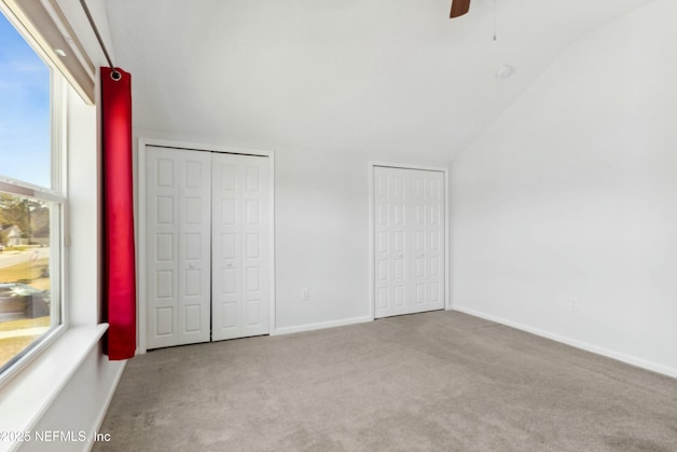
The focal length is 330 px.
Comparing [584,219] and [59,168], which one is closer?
[59,168]

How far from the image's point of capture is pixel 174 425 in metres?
2.06

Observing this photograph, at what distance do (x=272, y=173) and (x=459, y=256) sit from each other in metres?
3.01

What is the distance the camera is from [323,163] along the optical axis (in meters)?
4.10

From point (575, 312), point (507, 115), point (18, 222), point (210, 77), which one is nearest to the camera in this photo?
point (18, 222)

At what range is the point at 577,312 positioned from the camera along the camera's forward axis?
3.45 metres

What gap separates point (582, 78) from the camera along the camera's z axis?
11.1 feet

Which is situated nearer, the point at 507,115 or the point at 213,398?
the point at 213,398

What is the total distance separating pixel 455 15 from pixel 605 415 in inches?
116

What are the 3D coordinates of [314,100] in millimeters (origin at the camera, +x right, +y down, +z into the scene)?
(-257, -1327, 3450)

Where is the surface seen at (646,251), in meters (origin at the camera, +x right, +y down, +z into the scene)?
(2.76, 0.23, 2.94)

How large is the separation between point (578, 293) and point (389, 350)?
2088 millimetres

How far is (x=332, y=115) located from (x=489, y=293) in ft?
10.2

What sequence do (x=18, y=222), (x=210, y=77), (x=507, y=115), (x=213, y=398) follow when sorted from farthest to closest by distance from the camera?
(x=507, y=115)
(x=210, y=77)
(x=213, y=398)
(x=18, y=222)

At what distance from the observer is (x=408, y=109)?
3.84m

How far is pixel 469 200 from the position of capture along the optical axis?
4.72 meters

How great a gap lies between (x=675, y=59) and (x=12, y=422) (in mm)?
4764

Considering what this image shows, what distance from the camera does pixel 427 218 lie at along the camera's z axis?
486cm

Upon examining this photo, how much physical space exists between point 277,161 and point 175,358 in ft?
7.63

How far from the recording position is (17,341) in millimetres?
1470

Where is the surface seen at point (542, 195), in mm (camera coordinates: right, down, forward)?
(2352, -348, 3761)

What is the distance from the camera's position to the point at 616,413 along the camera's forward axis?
219 cm
